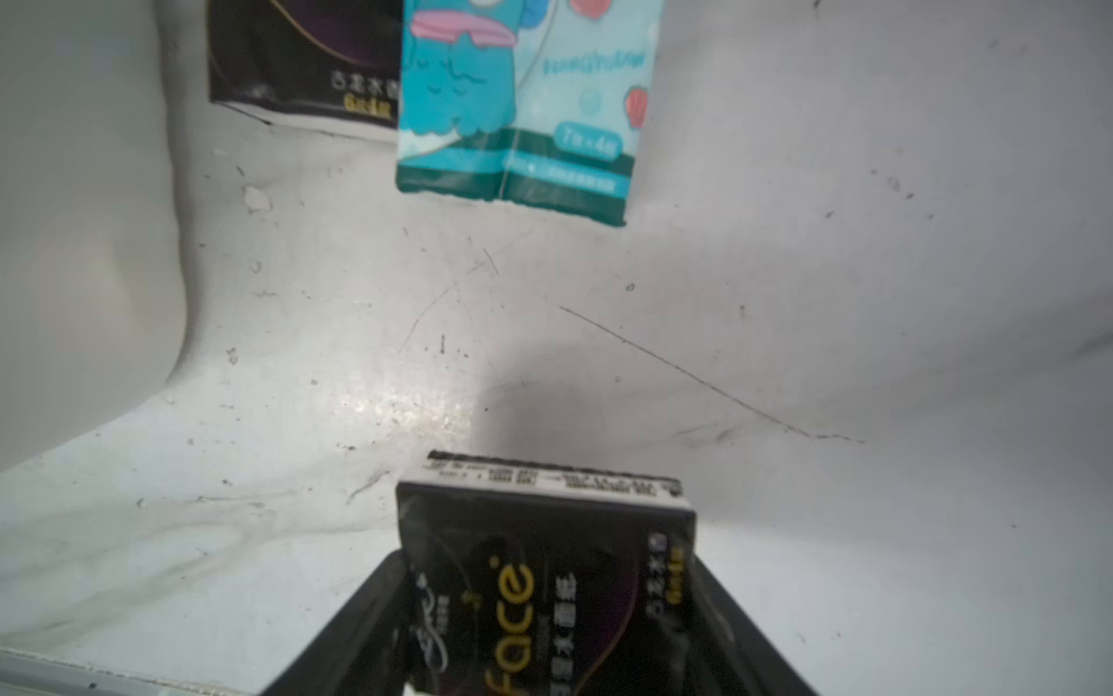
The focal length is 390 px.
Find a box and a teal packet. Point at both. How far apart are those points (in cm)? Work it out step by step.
Box: at (550, 557), depth ≈ 7.7 cm
Teal packet: at (523, 76), depth ≈ 7.8 cm
Offset across the image ≈ 8.9 cm
Depth offset = 7.8 - 7.7 = 0.1 cm
Distance = √(offset across the image² + depth offset²) = √(8.9² + 0.1²) = 8.9 cm
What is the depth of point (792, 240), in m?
0.107
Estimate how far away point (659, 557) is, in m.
0.076
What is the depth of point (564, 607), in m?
0.076
